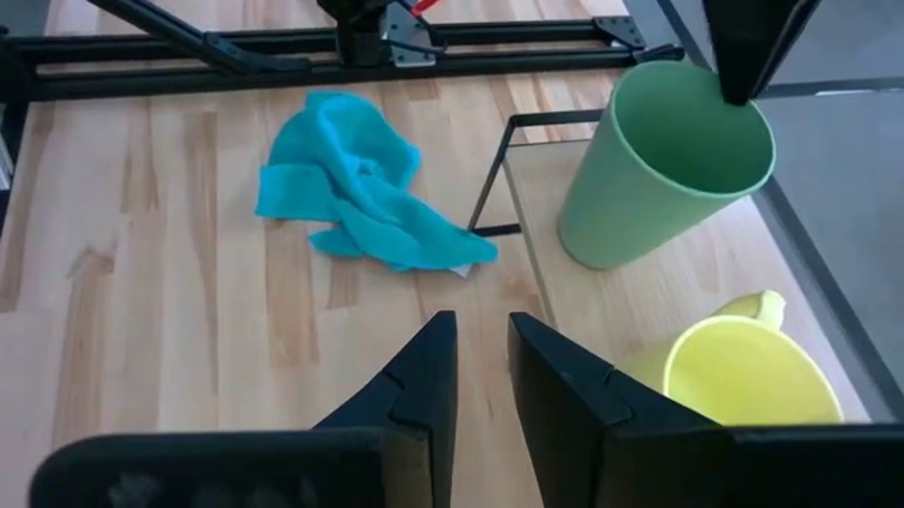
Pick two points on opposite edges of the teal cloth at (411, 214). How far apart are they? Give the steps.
Actual size ≈ 26.5 cm
Edge pixels: (276, 136), (492, 261)
Apparent size = √((492 − 276)² + (261 − 136)²) = 250 px
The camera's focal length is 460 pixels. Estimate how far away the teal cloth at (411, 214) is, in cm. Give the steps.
Depth = focal length × actual size ÷ apparent size = 460 × 26.5 ÷ 250 = 48.8 cm
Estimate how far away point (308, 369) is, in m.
0.41
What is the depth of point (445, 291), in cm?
46.2
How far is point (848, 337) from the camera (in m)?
1.44
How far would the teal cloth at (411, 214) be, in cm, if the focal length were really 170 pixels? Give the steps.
Depth = focal length × actual size ÷ apparent size = 170 × 26.5 ÷ 250 = 18.0 cm
